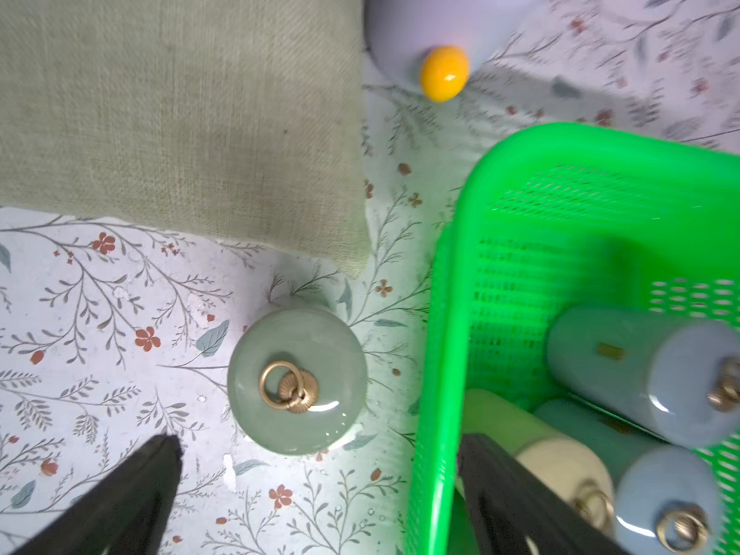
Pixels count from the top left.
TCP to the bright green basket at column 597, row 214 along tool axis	17.5 centimetres
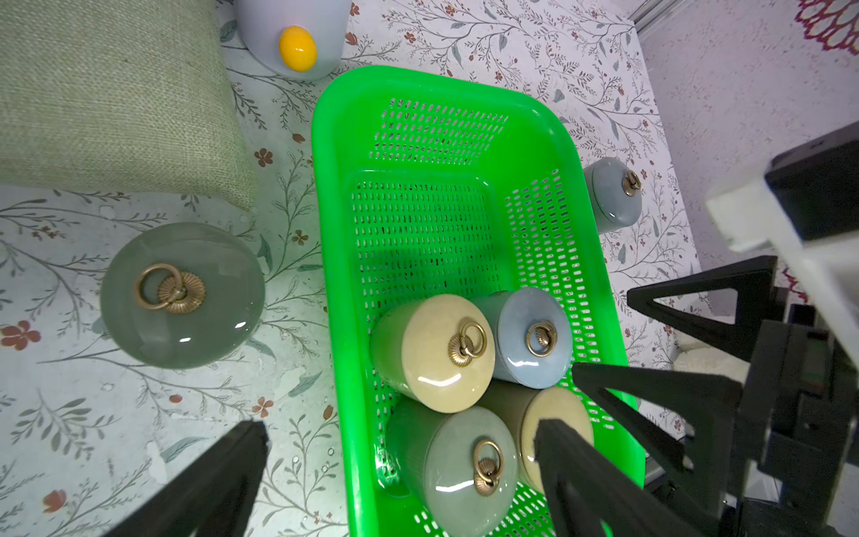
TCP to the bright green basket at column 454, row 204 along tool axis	28.2 centimetres
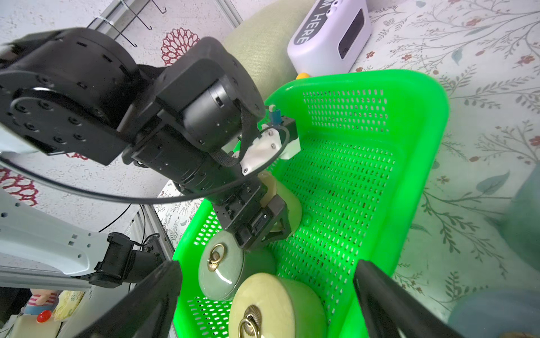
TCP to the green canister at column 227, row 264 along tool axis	9.5 centimetres
